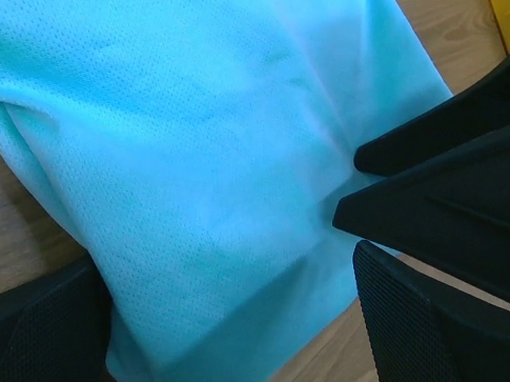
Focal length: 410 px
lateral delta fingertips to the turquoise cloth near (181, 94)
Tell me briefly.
0.8 in left, more or less.
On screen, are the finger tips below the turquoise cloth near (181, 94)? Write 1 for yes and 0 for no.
1.
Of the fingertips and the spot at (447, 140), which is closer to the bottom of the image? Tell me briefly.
The fingertips are nearer the bottom of the image than the spot at (447, 140).
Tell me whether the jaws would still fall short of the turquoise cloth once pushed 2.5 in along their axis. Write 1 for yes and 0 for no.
0
